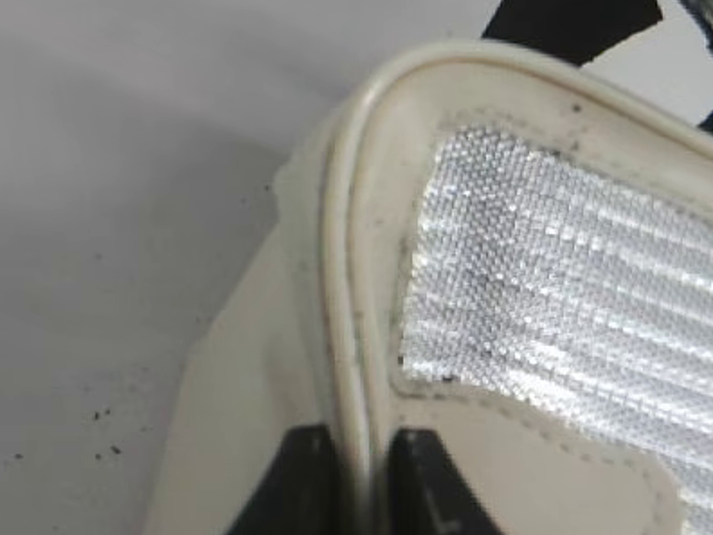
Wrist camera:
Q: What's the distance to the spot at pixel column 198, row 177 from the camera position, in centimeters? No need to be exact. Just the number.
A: 28
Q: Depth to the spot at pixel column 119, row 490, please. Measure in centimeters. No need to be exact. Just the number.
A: 24
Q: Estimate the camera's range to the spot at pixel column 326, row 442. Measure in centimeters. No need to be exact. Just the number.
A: 11
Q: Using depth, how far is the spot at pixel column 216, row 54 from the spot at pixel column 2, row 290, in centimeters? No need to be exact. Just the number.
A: 10
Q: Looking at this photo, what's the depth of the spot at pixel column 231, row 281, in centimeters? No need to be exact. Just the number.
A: 27
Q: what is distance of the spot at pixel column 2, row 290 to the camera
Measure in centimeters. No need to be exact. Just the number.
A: 25
